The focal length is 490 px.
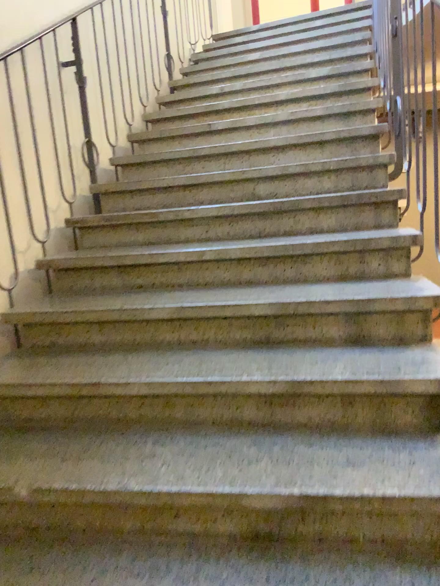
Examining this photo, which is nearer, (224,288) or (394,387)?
(394,387)

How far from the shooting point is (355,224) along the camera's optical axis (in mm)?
2137

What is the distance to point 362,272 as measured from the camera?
1.88 m

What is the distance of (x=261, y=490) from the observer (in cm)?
121

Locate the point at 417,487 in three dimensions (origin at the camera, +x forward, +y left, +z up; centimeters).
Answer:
(112, -45, -46)

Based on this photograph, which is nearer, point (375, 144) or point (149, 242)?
point (149, 242)

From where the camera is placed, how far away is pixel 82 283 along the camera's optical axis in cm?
215

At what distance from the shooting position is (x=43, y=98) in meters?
2.48

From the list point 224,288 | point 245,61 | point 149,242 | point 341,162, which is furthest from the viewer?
point 245,61

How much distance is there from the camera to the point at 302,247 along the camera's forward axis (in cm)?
199

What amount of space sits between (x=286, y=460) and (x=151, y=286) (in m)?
0.96

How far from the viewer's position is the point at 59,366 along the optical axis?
167 centimetres

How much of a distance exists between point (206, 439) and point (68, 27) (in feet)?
7.75

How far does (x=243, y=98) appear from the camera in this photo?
352cm

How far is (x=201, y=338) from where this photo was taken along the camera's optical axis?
5.90ft

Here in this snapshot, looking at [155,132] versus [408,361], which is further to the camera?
[155,132]

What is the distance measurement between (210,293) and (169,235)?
53cm

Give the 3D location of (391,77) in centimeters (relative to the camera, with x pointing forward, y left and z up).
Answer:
(251, -89, 108)

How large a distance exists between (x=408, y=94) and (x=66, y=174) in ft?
5.79

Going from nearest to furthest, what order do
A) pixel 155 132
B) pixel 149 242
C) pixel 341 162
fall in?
pixel 149 242 → pixel 341 162 → pixel 155 132

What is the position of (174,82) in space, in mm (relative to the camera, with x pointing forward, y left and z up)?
(4188, 385, 1758)

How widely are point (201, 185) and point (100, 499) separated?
174 centimetres

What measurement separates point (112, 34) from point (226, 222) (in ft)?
5.76
